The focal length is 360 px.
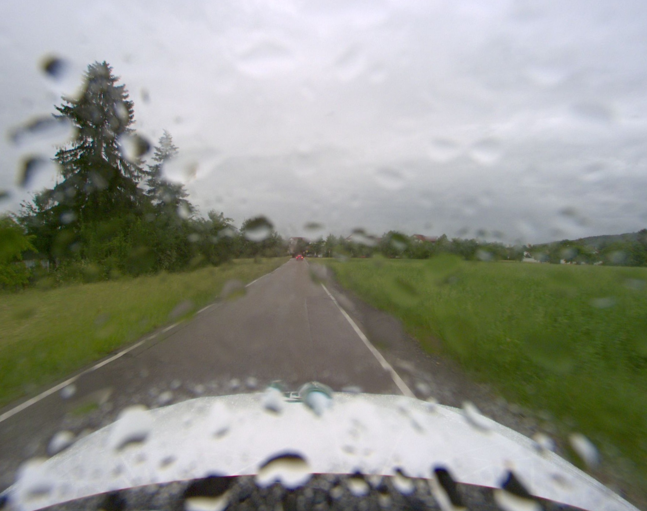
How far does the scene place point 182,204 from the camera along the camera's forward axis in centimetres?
3540

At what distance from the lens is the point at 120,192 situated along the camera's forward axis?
28.4 meters

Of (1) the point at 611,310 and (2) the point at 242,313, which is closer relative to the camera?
(1) the point at 611,310

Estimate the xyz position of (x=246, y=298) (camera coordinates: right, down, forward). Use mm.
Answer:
(-2987, 1606, 13332)

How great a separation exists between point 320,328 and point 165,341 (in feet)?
10.3

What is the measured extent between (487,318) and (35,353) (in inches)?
295

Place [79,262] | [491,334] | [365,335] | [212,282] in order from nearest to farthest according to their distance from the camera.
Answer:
[491,334] < [365,335] < [212,282] < [79,262]

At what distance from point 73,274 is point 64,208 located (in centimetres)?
1154

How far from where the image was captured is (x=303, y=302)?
39.7 feet

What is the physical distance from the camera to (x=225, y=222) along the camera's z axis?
4737 centimetres

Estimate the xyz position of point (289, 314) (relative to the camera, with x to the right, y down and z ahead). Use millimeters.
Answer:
(-956, 1569, 9582)

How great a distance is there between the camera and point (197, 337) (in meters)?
6.68

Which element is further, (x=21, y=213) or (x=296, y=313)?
(x=21, y=213)

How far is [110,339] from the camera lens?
257 inches

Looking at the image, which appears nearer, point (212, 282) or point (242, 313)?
point (242, 313)

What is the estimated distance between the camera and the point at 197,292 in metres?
11.9

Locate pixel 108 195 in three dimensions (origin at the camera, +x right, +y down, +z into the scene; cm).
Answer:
(-1772, -487, 2786)

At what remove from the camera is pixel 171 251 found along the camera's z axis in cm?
3151

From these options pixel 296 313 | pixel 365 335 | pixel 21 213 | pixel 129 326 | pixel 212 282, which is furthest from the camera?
pixel 21 213

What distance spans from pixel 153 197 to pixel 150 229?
4805 millimetres

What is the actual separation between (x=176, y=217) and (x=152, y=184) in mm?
4737

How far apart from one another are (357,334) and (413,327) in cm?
124

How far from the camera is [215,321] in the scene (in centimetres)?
856
